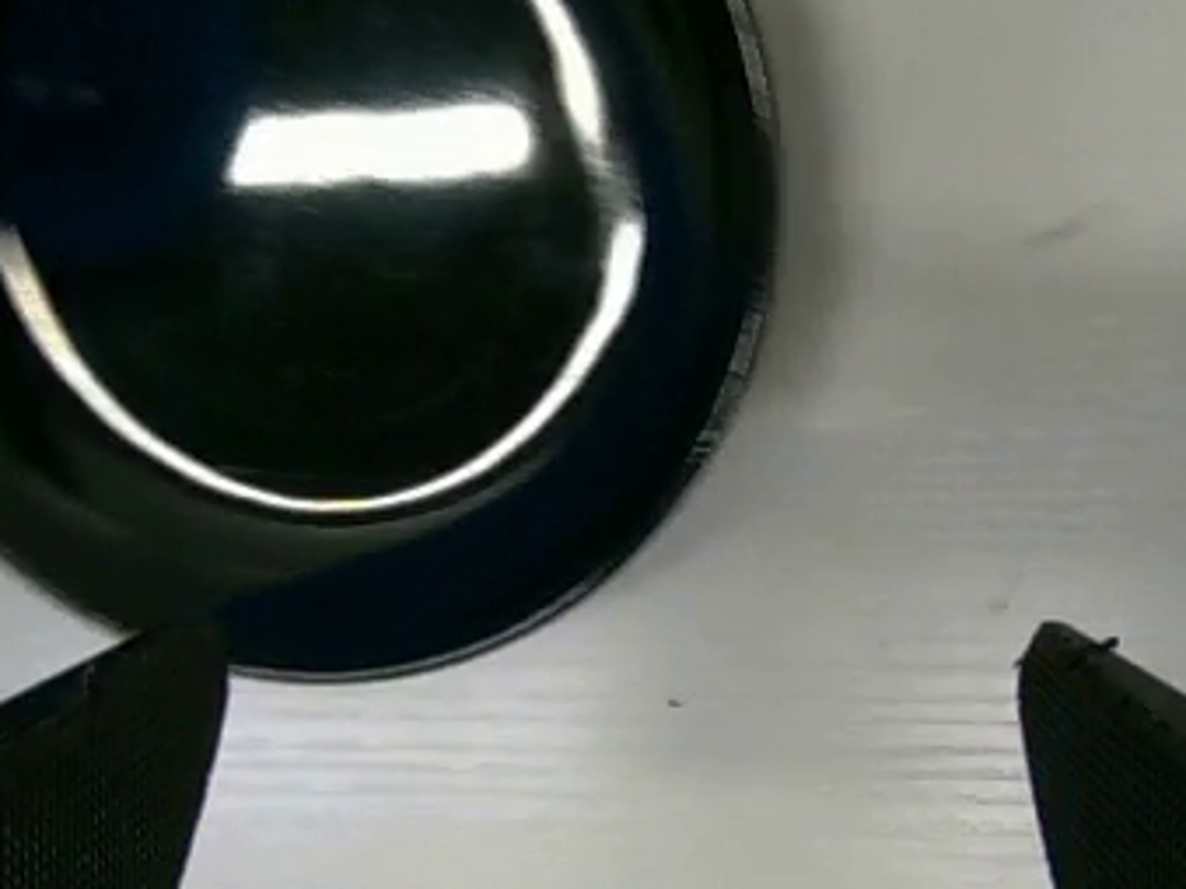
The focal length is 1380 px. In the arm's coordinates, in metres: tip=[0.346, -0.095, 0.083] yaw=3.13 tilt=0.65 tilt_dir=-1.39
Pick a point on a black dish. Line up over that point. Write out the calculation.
Black dish: pixel (285, 113)
Going straight down, the gripper lands at: (687, 512)
Error right in the picture ~ -0.062 m
Error up in the picture ~ 0.057 m
Picture right, in the arm's axes = (cos(yaw), sin(yaw)) = (cos(3.13), sin(3.13)) = (-1.000, 0.012)
Picture up, in the arm's axes = (-sin(yaw), cos(yaw)) = (-0.012, -1.000)
Move = error right * picture right + error up * picture up = -0.062 * (-1.000, 0.012) + 0.057 * (-0.012, -1.000) = (0.061, -0.058) m
Target = tip + move = (0.346, -0.095) + (0.061, -0.058) = (0.407, -0.153) m
Distance to move = sqrt(0.061**2 + (-0.058)**2) = 0.084 m
Lined up before moving (within 0.02 m)? 0.084 >= 0.02, so no
